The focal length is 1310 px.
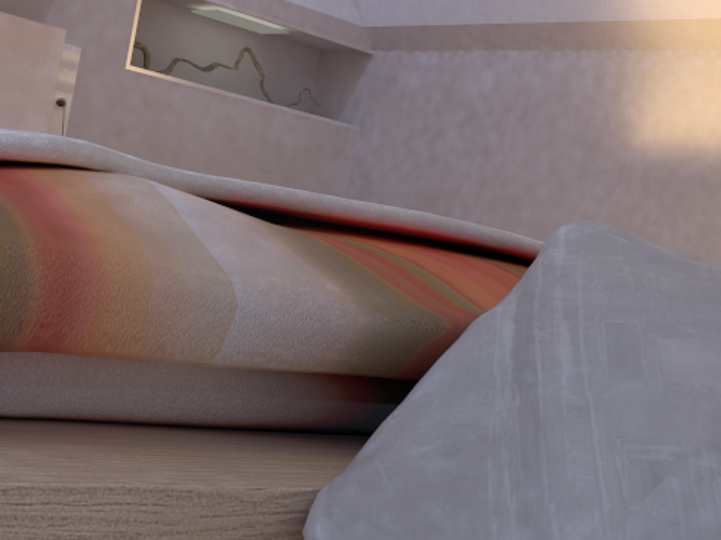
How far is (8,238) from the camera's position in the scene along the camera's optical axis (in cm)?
63

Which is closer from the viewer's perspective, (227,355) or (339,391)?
(227,355)

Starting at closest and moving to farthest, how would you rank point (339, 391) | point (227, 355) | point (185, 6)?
1. point (227, 355)
2. point (339, 391)
3. point (185, 6)

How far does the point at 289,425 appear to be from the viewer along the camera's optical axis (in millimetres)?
826

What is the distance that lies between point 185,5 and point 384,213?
142 inches

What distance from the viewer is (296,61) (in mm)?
4905

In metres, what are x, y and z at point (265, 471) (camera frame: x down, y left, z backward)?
(0.10, 0.05, -0.68)

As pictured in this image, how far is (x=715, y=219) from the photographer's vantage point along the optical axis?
3.68 metres

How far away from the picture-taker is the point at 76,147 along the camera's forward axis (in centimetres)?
76

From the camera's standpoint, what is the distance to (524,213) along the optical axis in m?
4.16

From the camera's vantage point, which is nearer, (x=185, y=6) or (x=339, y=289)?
(x=339, y=289)

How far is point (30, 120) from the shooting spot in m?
3.74

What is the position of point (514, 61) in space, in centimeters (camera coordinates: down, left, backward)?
(-68, -50, -427)

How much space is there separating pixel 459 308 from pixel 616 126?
3218 millimetres

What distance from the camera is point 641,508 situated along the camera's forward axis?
625 millimetres

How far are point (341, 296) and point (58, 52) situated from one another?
319cm

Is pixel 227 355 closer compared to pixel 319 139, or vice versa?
pixel 227 355

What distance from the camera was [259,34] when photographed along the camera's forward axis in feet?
15.6

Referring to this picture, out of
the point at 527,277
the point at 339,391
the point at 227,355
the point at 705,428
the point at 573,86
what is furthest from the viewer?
the point at 573,86

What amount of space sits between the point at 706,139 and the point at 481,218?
0.83m

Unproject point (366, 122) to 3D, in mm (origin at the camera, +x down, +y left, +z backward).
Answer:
(-537, -21, -4740)

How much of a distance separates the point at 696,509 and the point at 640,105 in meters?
3.40

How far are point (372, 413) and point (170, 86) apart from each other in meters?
3.44
